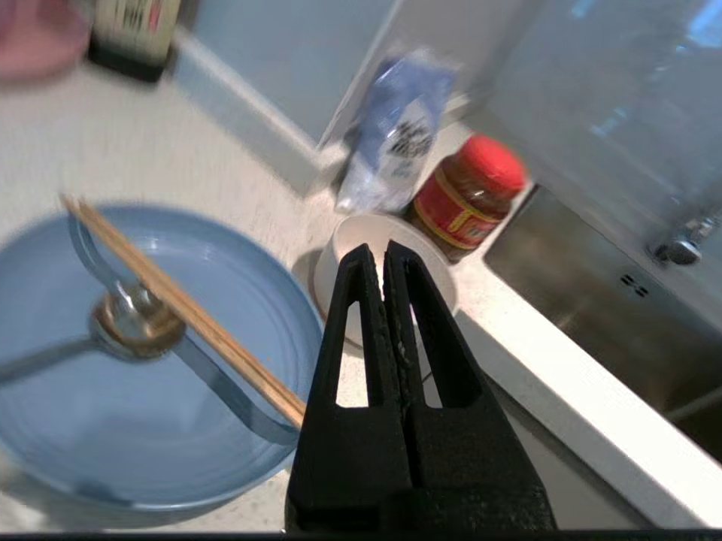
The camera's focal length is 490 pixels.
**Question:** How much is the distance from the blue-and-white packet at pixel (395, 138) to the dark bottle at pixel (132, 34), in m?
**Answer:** 0.265 m.

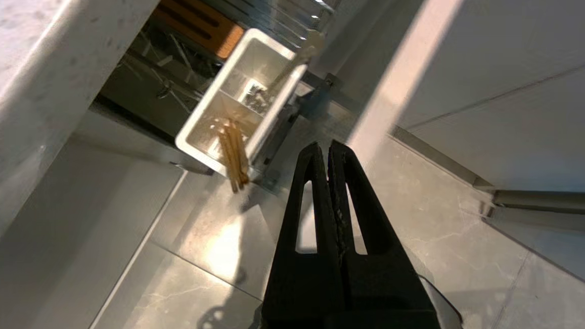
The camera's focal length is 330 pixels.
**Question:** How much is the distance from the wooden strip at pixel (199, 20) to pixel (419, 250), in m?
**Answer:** 0.905 m.

